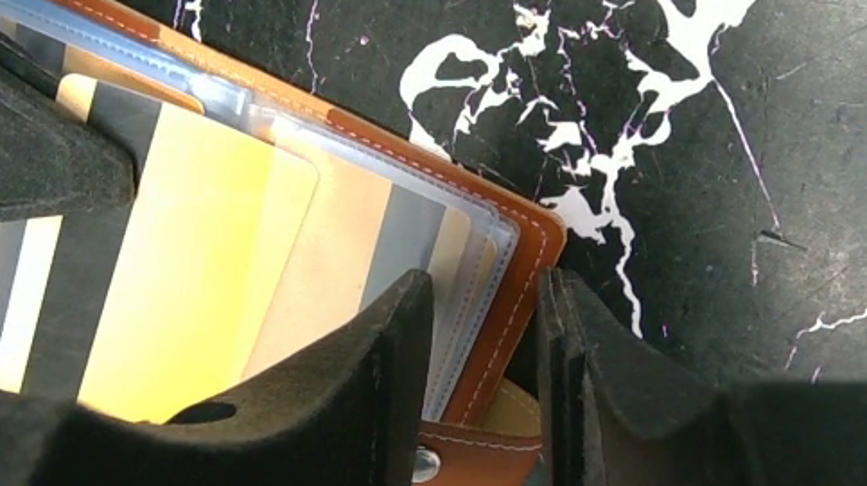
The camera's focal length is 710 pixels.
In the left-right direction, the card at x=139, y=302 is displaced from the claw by 3.3 in to the left.
